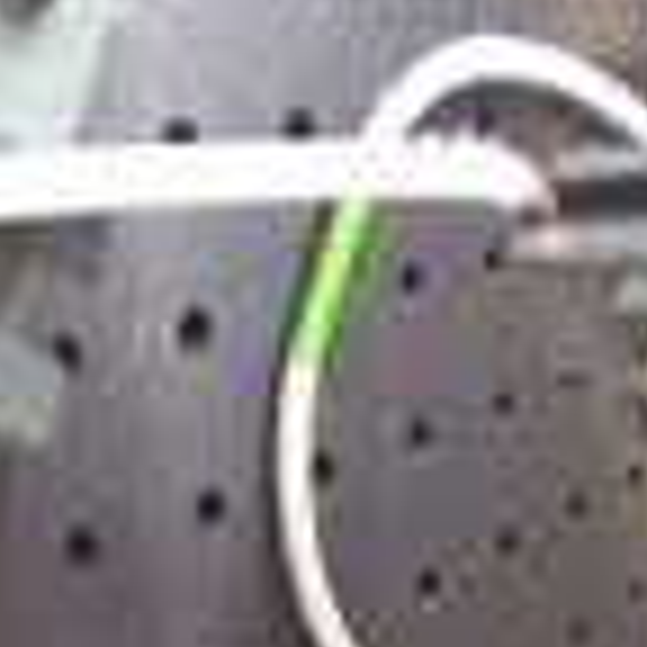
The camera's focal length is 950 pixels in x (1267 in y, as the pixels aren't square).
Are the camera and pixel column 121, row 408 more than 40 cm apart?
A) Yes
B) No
B
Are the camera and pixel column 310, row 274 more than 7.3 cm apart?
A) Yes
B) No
A
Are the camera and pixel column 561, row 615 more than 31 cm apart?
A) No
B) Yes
A
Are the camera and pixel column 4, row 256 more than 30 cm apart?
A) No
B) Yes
A
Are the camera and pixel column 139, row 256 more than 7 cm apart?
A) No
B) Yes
B
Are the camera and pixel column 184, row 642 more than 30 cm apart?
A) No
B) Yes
A
